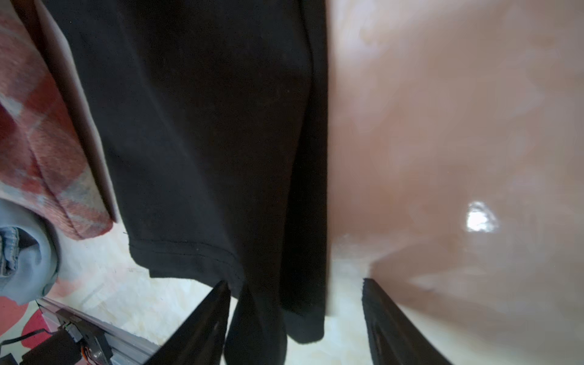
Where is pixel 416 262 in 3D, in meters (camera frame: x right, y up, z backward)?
(0.053, -0.034, -0.087)

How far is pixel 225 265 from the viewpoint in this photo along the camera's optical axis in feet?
0.439

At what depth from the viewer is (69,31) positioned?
0.129 metres

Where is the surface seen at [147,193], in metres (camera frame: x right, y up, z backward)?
(-0.103, -0.011, -0.146)

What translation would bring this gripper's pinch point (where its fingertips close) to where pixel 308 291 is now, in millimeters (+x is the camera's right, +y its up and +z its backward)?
(8, -7, -15)

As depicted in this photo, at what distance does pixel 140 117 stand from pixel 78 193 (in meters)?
0.108

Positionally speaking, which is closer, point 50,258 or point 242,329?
point 242,329

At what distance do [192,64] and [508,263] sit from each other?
0.471 ft

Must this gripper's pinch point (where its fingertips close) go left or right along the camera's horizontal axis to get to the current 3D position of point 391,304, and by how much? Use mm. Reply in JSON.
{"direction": "right", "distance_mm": 37}

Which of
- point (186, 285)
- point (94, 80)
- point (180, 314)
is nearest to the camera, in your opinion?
point (94, 80)

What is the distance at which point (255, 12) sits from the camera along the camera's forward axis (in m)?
0.079

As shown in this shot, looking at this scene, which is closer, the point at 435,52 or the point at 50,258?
the point at 435,52

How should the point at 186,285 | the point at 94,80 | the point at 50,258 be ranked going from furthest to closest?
the point at 50,258 > the point at 186,285 > the point at 94,80

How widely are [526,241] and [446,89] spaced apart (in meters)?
0.056

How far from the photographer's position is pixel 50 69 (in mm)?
176

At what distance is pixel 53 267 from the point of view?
325 millimetres

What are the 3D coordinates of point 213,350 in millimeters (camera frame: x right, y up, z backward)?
(-31, -63, -80)

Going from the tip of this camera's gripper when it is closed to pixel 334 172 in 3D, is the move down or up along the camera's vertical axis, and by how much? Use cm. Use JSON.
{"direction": "up", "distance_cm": 5.3}

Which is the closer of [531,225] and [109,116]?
[531,225]

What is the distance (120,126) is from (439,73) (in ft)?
0.582

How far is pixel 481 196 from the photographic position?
0.237 feet

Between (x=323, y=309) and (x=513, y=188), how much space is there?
3.75 inches

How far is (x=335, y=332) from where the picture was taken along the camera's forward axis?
0.116 m

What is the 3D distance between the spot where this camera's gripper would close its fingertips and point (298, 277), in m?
0.014

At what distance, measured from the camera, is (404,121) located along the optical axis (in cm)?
7.6

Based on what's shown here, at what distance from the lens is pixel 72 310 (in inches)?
14.54

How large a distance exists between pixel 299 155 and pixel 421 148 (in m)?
0.047
